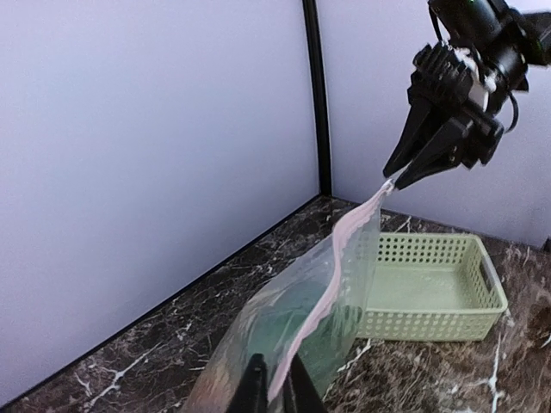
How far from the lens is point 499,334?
36.4 centimetres

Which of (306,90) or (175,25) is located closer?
(175,25)

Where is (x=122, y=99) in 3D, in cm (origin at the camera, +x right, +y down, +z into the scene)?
(-25.7, -19.2, 45.5)

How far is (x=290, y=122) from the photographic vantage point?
0.807 m

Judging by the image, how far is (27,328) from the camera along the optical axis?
37.3 cm

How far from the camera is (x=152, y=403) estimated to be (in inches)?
14.28

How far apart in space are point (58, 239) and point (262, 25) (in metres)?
0.662

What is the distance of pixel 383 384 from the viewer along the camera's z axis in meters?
0.354

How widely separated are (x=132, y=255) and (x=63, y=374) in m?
0.282

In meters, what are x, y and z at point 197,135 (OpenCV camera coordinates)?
(-0.147, -0.151, 0.592)

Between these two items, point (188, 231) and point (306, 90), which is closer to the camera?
point (188, 231)

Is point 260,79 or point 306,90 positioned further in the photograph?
point 306,90

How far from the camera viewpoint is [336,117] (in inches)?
34.45

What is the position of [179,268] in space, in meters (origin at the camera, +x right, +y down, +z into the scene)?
(-0.195, 0.132, 0.620)

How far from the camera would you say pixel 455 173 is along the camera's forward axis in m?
0.680

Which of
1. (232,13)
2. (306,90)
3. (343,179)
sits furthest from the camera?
(343,179)

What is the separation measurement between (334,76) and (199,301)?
720mm

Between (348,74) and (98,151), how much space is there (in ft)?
2.258

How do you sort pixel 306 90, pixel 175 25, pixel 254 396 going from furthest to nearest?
pixel 306 90
pixel 175 25
pixel 254 396

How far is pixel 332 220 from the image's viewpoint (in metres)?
0.785

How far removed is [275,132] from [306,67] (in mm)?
247

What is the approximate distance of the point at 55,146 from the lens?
1.260 feet

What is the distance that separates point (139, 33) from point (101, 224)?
1.165ft
